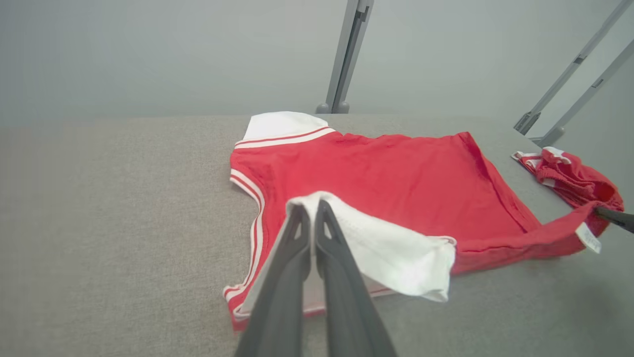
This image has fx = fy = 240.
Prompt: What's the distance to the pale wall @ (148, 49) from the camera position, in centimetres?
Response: Estimated at 51.3 cm.

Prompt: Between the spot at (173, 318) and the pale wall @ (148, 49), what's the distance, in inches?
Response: About 22.8 in, straight-line.

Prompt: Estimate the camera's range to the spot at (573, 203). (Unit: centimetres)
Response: Depth: 39.4 cm.

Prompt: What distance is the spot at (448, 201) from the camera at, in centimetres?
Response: Roughly 33.6 cm.

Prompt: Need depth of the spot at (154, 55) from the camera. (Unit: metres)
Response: The depth is 0.525 m.

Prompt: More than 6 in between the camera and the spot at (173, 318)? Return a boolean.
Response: True

